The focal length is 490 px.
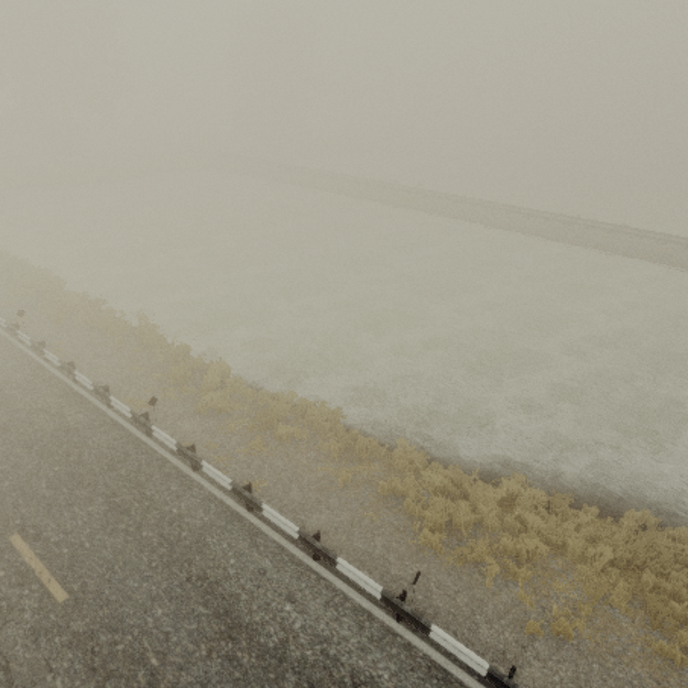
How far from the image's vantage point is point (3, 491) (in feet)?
37.0

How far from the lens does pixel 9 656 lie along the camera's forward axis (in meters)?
8.27

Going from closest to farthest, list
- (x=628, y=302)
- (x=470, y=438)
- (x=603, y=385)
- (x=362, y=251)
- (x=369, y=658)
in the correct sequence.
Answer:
1. (x=369, y=658)
2. (x=470, y=438)
3. (x=603, y=385)
4. (x=628, y=302)
5. (x=362, y=251)

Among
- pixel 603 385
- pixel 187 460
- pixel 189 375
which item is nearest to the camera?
pixel 187 460

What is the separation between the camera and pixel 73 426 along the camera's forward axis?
13495 mm

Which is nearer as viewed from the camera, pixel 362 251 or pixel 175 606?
pixel 175 606

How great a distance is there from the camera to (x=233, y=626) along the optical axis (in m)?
8.97

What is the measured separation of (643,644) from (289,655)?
6.56m

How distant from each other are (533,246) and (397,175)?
1016 inches

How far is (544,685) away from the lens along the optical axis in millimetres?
8728

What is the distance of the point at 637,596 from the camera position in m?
10.4

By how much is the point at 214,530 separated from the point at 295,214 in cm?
3109

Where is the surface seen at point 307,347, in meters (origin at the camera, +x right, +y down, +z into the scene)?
(-1.49, 0.08, 19.58)

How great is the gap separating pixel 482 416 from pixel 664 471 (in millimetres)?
5069

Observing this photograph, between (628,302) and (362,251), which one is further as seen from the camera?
(362,251)

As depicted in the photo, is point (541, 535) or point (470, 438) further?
point (470, 438)

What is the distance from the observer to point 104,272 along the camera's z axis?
25439 mm

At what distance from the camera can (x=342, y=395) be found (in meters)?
16.5

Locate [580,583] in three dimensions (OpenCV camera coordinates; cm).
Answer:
(483, 488, 1033)

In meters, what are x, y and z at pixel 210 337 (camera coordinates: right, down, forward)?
(-5.49, -0.28, 19.72)
